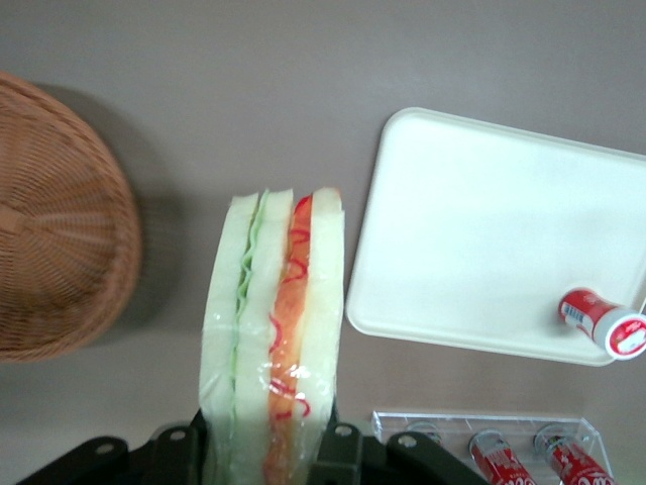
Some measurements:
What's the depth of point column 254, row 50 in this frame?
About 39.8 cm
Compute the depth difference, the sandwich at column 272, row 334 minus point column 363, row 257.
About -32.2 cm
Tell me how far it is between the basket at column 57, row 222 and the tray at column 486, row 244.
About 47.9 cm
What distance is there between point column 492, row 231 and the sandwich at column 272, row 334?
About 39.1 cm
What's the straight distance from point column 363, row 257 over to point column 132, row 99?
About 29.9 cm
